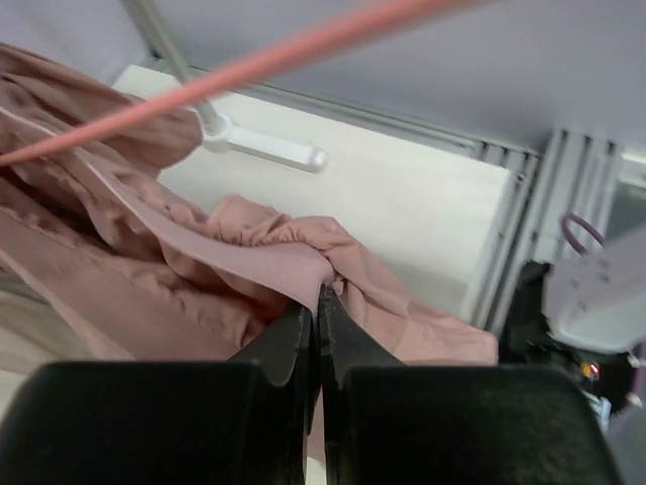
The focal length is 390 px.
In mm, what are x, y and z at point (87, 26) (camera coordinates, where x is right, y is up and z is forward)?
(-395, 365, 648)

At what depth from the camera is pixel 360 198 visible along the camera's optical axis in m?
0.541

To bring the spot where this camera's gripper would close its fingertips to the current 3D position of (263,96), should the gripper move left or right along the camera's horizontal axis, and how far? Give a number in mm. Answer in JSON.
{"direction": "left", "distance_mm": 101}

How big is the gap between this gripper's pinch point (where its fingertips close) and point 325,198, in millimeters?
408

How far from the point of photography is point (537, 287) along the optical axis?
12.90 inches

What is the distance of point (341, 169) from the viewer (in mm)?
566

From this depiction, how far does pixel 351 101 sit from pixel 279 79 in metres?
0.140

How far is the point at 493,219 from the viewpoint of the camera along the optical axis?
50.6 cm

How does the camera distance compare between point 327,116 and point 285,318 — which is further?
point 327,116

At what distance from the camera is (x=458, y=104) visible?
22.48 inches

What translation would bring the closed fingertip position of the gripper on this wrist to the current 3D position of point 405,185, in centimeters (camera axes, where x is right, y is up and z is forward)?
(11.3, 10.3, 39.3)

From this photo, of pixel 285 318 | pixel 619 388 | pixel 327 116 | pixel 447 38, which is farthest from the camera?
pixel 327 116

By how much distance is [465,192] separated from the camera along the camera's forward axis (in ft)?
1.727

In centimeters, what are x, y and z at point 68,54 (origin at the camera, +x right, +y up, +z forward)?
(-41.8, 31.3, 63.4)

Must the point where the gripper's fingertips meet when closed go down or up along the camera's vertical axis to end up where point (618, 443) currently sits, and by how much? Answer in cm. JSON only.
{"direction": "down", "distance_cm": 17.6}

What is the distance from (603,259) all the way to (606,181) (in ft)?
1.015

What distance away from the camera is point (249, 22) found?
0.616 metres

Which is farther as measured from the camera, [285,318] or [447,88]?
[447,88]

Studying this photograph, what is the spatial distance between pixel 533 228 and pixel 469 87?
0.212 m

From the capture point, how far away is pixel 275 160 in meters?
0.581

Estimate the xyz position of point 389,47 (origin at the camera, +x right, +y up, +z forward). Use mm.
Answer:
(89, 273, 540)

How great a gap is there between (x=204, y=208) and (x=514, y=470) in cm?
57.3

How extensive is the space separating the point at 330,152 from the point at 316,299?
0.482 meters

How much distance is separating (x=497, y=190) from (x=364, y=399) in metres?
0.544

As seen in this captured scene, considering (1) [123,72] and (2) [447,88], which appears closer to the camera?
(2) [447,88]

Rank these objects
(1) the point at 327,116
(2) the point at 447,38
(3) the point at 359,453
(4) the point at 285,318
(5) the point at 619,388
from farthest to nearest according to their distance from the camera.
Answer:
(1) the point at 327,116 → (2) the point at 447,38 → (5) the point at 619,388 → (4) the point at 285,318 → (3) the point at 359,453

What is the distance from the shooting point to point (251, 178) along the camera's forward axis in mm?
579
